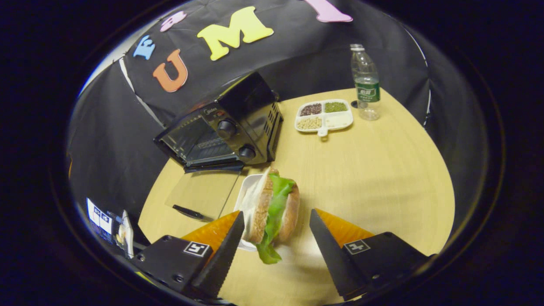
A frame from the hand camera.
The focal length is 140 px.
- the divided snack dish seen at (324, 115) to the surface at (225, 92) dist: 10.6 inches
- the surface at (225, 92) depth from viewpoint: 8.9 inches
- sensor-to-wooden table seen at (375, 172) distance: 8.0 inches
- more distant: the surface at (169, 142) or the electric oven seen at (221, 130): the surface at (169, 142)
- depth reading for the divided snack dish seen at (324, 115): 14.3 inches
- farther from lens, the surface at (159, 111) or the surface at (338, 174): the surface at (159, 111)
